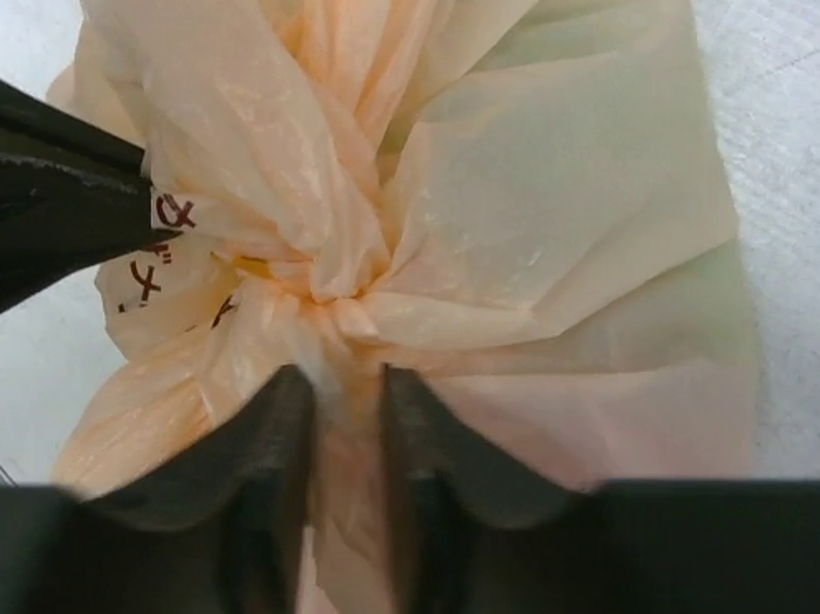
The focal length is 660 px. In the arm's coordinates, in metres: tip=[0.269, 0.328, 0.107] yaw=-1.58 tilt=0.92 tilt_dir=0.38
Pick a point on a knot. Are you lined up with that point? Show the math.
Knot: at (327, 284)
Spot straight below the gripper: (463, 330)
Error right in the picture ≈ 0.006 m (measured parallel to the ground, though from here the point appears left of the landing spot)
Error up in the picture ≈ 0.021 m
Picture right, in the arm's axes = (cos(yaw), sin(yaw)) = (cos(-1.58), sin(-1.58)) = (-0.009, -1.000)
Picture up, in the arm's axes = (-sin(yaw), cos(yaw)) = (1.000, -0.009)
Move = error right · picture right + error up · picture up = 0.006 · (-0.009, -1.000) + 0.021 · (1.000, -0.009) = (0.021, -0.006) m
New position = tip + move = (0.269, 0.328) + (0.021, -0.006) = (0.290, 0.322) m
Distance to move = √(0.021² + (-0.006)²) = 0.022 m
Lined up (within 0.02 m)? 0.022 ≥ 0.02, so no
